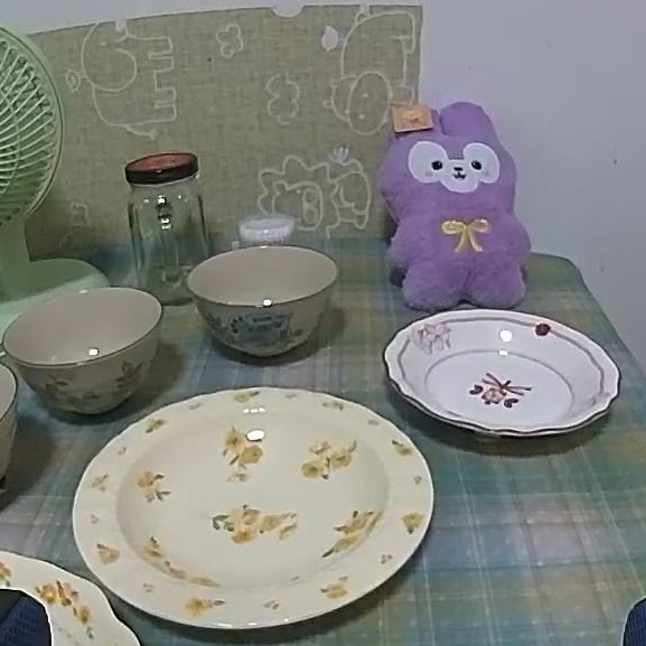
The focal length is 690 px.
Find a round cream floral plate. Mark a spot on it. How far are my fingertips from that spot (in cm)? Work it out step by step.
Where the fingertips would meet: at (343, 589), depth ≈ 12.9 cm
Round cream floral plate: at (253, 506), depth ≈ 41.8 cm
Ahead = object depth - fingertip depth = 41.8 - 12.9 = 28.9 cm
Right of the fingertips ≈ -5.3 cm
Down from the fingertips ≈ 2.9 cm
Total distance = √(ahead² + right² + down²) = √(28.9² + (-5.3)² + 2.9²) = 29.5 cm
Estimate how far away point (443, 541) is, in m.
0.396
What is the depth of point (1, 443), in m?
0.392
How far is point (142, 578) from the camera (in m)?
0.329
